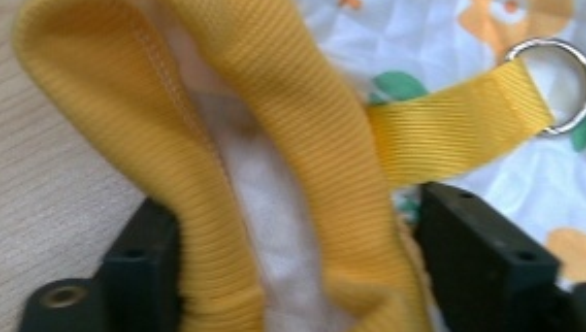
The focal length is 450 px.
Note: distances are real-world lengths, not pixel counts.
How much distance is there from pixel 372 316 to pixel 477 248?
21 millimetres

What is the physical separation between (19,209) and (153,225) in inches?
2.04

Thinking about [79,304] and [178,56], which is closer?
[79,304]

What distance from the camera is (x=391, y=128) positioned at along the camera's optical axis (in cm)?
9.6

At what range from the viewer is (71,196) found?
107mm

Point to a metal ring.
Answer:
(554, 87)

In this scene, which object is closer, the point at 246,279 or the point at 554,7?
the point at 246,279

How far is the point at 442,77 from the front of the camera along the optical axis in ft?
0.38

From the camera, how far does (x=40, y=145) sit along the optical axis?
0.11 m

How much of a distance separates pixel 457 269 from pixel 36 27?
0.08 meters

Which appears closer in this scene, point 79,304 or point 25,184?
point 79,304

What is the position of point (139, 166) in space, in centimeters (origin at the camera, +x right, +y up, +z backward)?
(-2.8, 0.0, -8.0)

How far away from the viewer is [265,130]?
0.283 ft

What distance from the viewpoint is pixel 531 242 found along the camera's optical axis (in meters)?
0.07

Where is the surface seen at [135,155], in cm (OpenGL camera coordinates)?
(-2.9, 0.2, -7.9)

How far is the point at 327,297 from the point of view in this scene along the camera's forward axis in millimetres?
85

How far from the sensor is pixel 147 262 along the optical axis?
6.6 cm

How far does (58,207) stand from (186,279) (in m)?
0.05
